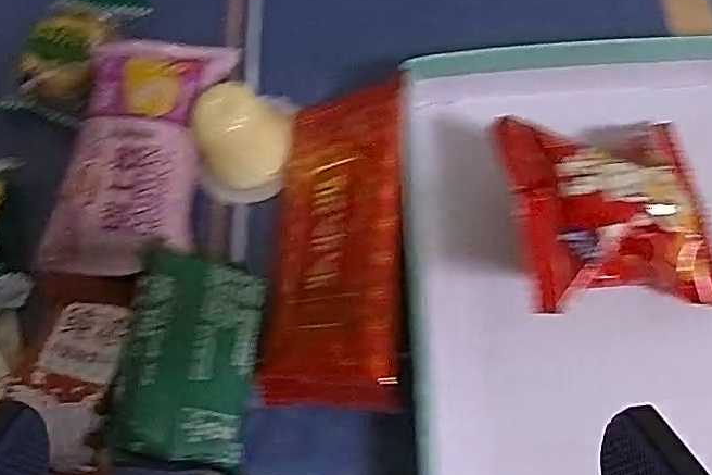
In the camera image, is it false that the red packet at pixel 334,286 isn't on the green packet at pixel 183,384's right? -> Yes.
If this photo were rotated 180 degrees, which would then sit nearer the top edge, the red packet at pixel 334,286 or the green packet at pixel 183,384? -> The green packet.
In this frame rotated by 180 degrees, is the green packet at pixel 183,384 to the right or left of the red packet at pixel 334,286? -> Right.
If the image is read out row by row starting from the top, is the green packet at pixel 183,384 reached before the red packet at pixel 334,286? -> No.
